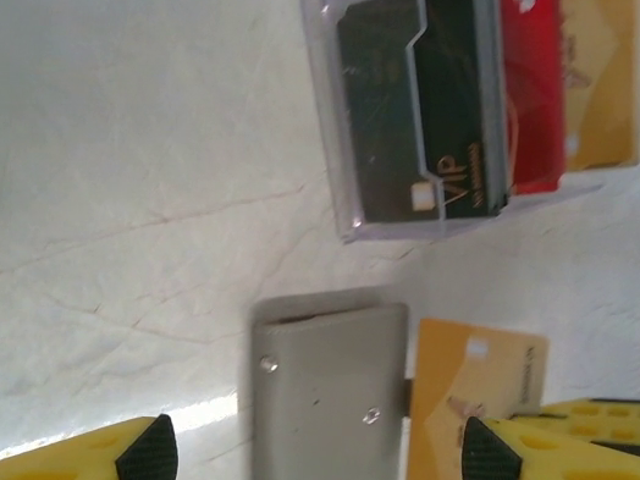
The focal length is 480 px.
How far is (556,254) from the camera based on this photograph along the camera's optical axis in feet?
1.12

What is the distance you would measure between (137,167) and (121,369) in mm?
71

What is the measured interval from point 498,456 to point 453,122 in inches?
5.67

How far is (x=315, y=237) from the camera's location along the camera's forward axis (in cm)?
21.3

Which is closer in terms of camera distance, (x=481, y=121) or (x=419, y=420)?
(x=481, y=121)

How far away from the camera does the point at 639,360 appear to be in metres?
0.46

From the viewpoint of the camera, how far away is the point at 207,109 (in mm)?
178

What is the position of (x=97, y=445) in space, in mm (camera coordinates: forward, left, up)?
(75, 36, -33)

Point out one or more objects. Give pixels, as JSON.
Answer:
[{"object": "tan credit card", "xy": [475, 408]}]

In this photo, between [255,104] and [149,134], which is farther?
[255,104]

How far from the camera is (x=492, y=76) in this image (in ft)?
0.61

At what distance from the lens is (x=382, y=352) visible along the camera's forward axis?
0.748ft

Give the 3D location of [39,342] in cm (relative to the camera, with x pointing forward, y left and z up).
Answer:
(15.1, 9.0, -3.3)

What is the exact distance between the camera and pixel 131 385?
0.17 metres

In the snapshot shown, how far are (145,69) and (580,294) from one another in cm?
34.9

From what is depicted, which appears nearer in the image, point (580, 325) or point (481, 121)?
point (481, 121)

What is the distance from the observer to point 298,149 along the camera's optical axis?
204mm

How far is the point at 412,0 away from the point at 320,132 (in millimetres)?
61
